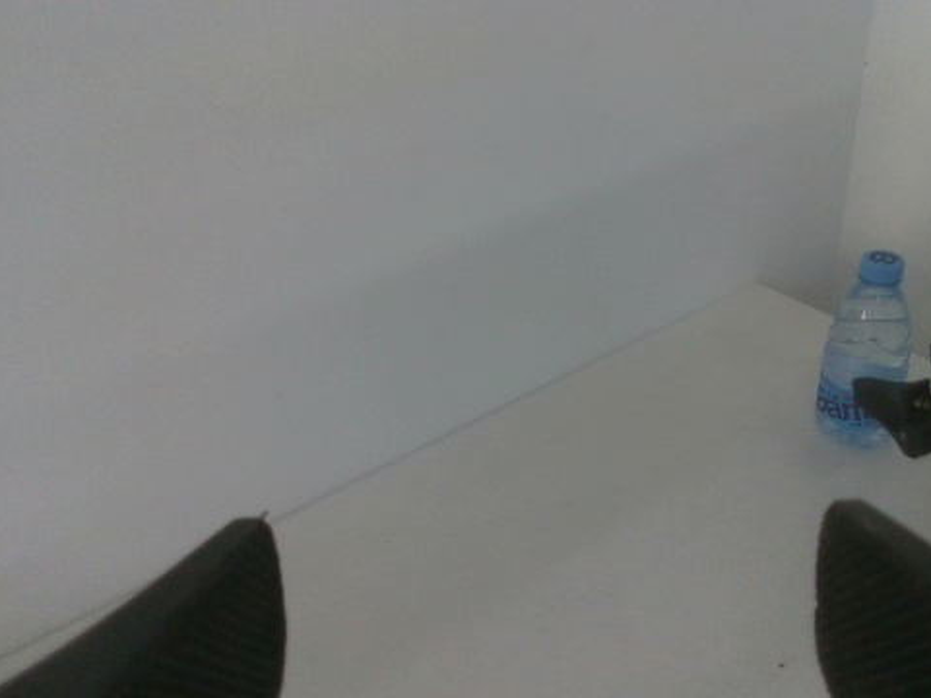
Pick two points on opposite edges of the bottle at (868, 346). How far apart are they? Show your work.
Real size ≈ 16.1 cm
Endpoints: (845, 441), (892, 253)
Apparent size = √((892 - 845)² + (441 - 253)²) = 194 px
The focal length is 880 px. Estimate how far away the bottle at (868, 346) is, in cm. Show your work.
Distance from the camera = focal length · real size / apparent size = 880 · 16.1 / 194 = 73.0 cm
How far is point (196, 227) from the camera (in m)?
0.551
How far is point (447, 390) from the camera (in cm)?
76.6
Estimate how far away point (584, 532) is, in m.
0.697
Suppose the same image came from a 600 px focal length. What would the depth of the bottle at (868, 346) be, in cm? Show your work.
Distance from the camera = focal length · real size / apparent size = 600 · 16.1 / 194 = 49.8 cm
